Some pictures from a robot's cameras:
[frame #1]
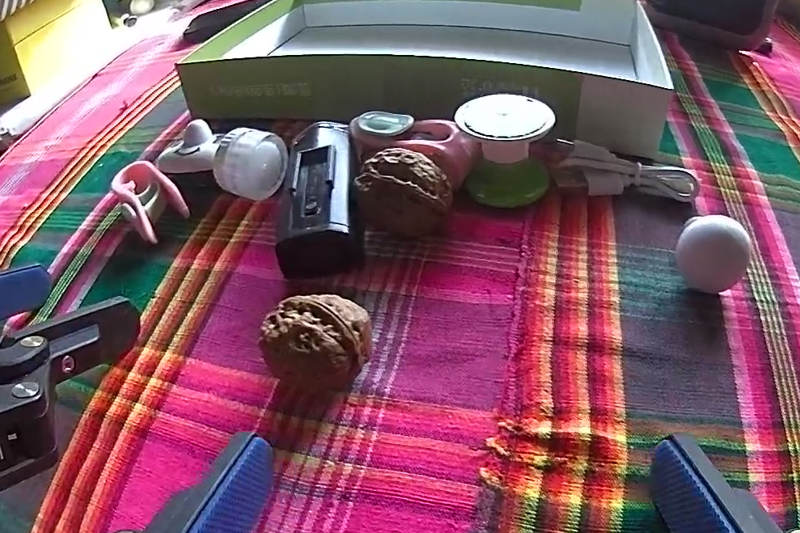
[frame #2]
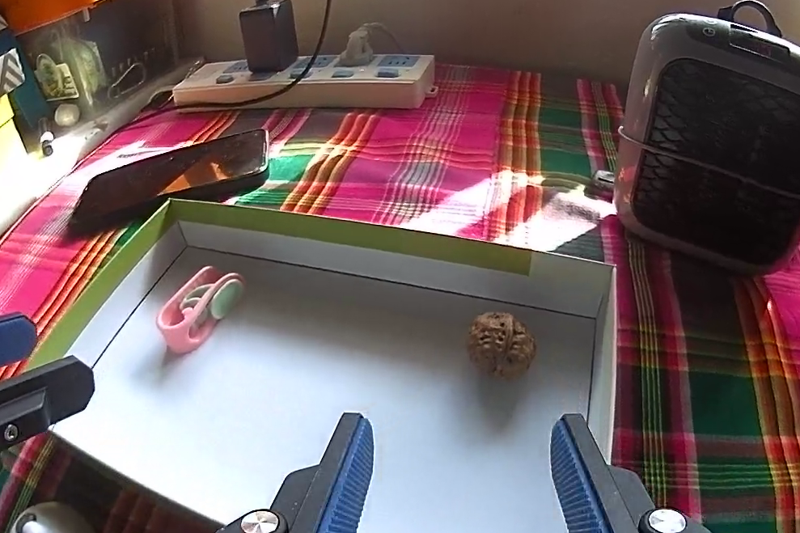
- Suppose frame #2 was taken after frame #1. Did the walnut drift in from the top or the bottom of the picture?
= the top
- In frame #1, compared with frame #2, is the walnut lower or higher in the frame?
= higher
